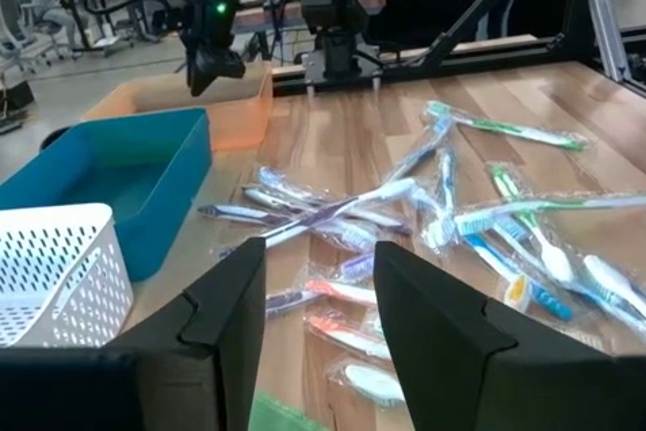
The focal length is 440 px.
How much more forward travel do the fingers need to be level with the white basket at pixel (3,277)? Use metres. Answer: Approximately 0.231 meters.
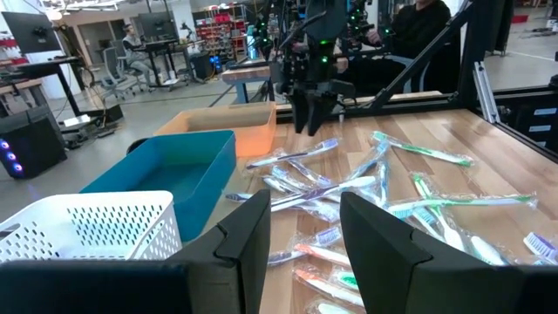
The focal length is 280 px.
How much more forward travel do the fingers need to be level with the white basket at pixel (96,226)? Use metres. Answer: Approximately 0.220 meters.
